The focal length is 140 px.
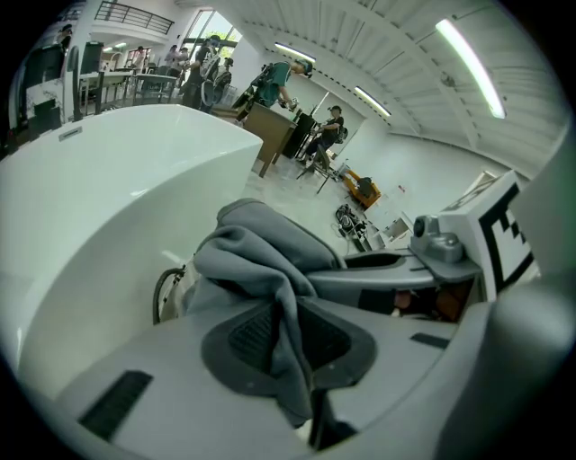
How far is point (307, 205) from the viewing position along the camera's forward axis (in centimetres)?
172.8

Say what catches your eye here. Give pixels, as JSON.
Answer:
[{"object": "bathtub", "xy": [100, 199]}, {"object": "cloth", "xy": [256, 252]}]

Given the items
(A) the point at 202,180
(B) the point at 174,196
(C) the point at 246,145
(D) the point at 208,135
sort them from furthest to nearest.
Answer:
(D) the point at 208,135 > (C) the point at 246,145 > (A) the point at 202,180 > (B) the point at 174,196

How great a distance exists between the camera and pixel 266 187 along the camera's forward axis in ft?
4.979

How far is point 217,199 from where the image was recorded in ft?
1.702

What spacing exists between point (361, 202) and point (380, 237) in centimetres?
116.8

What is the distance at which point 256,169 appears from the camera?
1695 mm

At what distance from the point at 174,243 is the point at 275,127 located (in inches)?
56.86

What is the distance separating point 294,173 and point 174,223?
2.317 m

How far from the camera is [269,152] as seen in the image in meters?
1.407

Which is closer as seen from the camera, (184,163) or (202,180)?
(184,163)

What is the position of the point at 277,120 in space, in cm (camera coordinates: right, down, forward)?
(-8.1, -112.0, 117.3)

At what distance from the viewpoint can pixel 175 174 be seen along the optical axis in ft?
0.714

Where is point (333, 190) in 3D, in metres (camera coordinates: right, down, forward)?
(1.100, -0.911, 2.956)

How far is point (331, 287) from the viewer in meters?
0.092

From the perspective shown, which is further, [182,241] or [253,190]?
[253,190]

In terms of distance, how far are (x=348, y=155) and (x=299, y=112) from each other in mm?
4034

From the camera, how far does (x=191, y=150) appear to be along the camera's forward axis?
70.4 centimetres
